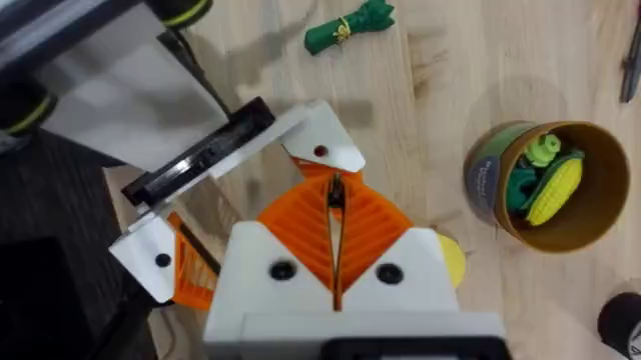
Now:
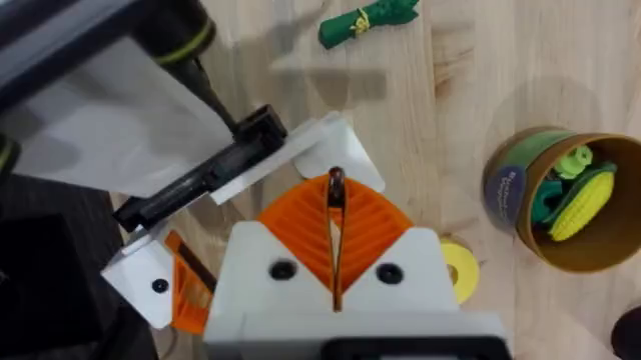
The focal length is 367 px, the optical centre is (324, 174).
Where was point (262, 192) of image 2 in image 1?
[260, 191]
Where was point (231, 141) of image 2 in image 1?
[225, 120]
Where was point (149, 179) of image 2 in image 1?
[153, 152]
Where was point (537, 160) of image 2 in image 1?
[508, 148]
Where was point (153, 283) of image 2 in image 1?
[157, 257]
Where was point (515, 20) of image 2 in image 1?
[483, 25]
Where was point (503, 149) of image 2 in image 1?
[480, 143]
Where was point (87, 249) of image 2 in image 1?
[82, 271]
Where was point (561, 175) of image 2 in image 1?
[533, 163]
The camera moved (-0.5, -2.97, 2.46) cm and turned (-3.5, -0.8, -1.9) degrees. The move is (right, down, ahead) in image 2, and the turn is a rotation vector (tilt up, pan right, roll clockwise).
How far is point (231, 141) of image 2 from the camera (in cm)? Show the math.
Same point in image 1: (225, 120)
Lens distortion: small
With the camera's turn undone = (225, 120) rotated by (3.5, 0.8, 1.9) degrees = (232, 94)
Parallax in y = 94 − 141 = -47 px
Pixels from centre = 94 − 174 = -80 px
Depth = (focal length × move down − pixels from centre × move ahead) ÷ parallax = (367 × (-2.97) − (-80) × 2.46) ÷ (-47) = (-1089.99 − (-196.8)) ÷ (-47) = -893.19 ÷ (-47) = 19.0 cm
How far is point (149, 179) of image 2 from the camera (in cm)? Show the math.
Same point in image 1: (153, 152)
Lens distortion: small
With the camera's turn undone = (153, 152) rotated by (3.5, 0.8, 1.9) degrees = (159, 124)
Parallax in y = 124 − 179 = -55 px
Pixels from centre = 124 − 174 = -50 px
Depth = (focal length × move down − pixels from centre × move ahead) ÷ parallax = (367 × (-2.97) − (-50) × 2.46) ÷ (-55) = (-1089.99 − (-123)) ÷ (-55) = -966.99 ÷ (-55) = 17.6 cm
